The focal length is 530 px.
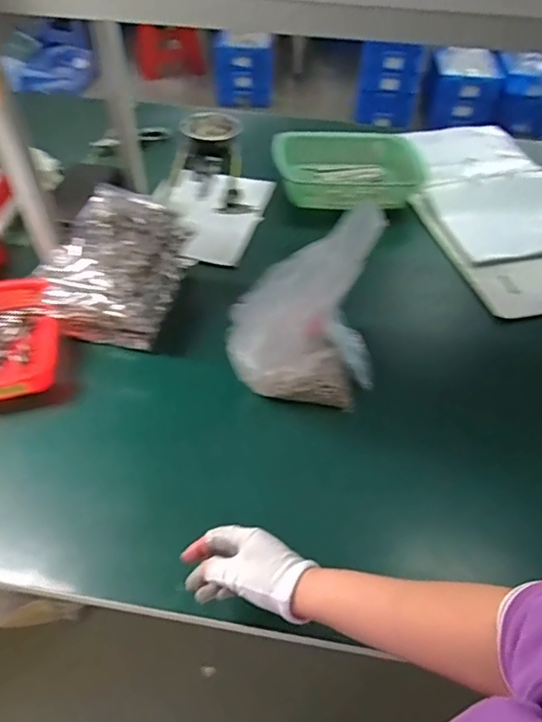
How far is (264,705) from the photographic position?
94.1cm

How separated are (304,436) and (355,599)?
0.393 m

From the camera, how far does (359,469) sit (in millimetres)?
838

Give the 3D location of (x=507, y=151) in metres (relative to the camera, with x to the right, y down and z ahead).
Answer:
(0.532, -0.471, 1.179)

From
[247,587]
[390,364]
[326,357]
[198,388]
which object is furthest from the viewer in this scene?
[390,364]

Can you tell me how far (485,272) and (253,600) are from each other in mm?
743

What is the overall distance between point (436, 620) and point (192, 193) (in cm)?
93.7

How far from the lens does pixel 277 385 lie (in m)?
0.745

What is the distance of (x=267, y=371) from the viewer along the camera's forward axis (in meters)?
0.722

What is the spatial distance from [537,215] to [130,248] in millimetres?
794

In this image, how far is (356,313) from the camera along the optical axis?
51.08 inches

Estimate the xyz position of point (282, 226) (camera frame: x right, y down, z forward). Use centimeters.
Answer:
(2.3, -26.4, 103.3)

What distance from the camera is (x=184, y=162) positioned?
1179mm

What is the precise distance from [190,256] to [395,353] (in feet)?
1.736

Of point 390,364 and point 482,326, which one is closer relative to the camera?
point 482,326

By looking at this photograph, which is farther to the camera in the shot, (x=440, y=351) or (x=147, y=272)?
(x=440, y=351)

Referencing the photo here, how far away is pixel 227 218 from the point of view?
3.390ft

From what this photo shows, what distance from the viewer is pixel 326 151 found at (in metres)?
1.317

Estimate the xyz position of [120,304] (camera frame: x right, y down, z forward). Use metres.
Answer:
(-0.214, -0.081, 0.750)

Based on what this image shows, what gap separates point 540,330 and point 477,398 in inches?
9.04

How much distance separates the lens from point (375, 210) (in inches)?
23.43

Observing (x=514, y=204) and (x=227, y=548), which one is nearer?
(x=227, y=548)

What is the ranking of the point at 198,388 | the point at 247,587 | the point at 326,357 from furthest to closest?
the point at 198,388 > the point at 326,357 > the point at 247,587
